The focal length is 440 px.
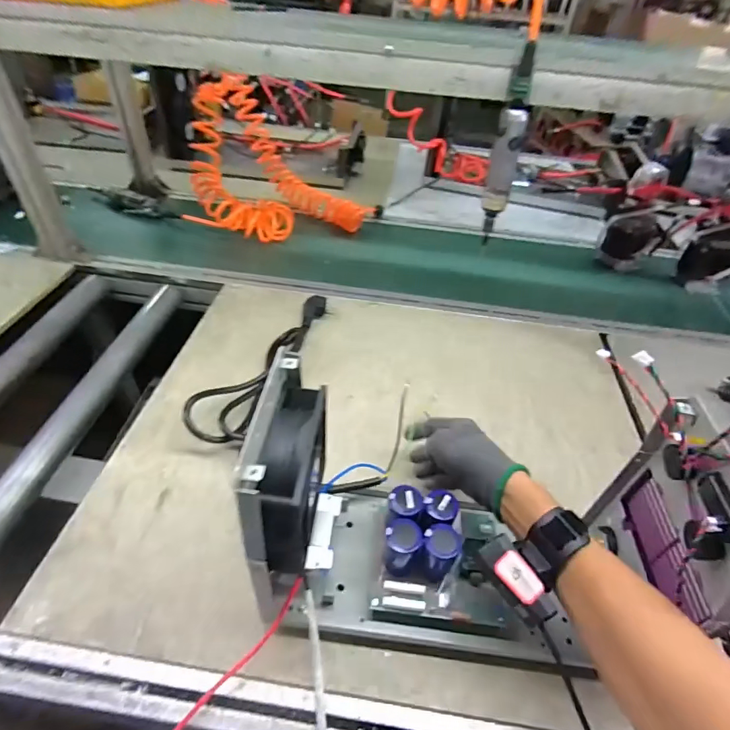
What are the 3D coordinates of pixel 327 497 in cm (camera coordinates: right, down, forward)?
(-3.9, 13.7, 45.6)

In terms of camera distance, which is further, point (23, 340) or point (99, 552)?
point (23, 340)

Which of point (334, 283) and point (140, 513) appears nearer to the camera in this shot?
point (140, 513)

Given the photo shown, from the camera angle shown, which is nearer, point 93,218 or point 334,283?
point 334,283

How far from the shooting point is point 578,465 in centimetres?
59.6

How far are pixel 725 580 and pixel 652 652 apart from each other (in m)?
0.078

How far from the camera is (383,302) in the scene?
2.778ft

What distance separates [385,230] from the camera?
104.2cm

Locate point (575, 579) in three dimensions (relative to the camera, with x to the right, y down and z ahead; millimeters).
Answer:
(165, 168, 347)

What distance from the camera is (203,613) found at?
444 mm

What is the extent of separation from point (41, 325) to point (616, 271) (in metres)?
1.194

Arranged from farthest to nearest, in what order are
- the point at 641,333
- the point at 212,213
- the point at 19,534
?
1. the point at 212,213
2. the point at 641,333
3. the point at 19,534

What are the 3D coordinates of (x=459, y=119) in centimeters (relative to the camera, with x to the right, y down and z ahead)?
(27.5, -71.8, 129.7)

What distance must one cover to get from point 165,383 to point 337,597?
40.1 centimetres

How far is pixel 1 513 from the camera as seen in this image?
0.534 metres

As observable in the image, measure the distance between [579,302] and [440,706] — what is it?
88.6cm

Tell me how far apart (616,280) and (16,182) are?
1.224 meters

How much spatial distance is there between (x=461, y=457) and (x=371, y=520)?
0.136m

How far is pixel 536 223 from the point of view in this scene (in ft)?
4.009

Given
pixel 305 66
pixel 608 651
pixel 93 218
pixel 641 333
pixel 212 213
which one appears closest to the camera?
pixel 608 651

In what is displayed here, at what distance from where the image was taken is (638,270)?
1030mm

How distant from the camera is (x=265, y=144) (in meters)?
1.123

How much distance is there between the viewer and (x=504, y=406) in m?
0.656
